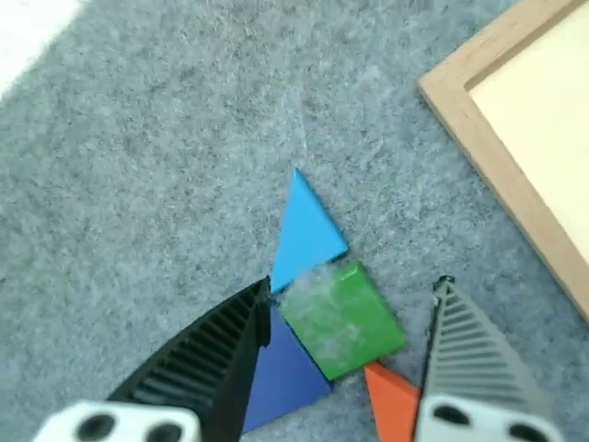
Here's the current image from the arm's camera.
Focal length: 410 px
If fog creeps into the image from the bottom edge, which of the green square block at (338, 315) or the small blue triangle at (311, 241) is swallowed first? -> The green square block.
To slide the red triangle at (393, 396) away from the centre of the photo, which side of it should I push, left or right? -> Left.
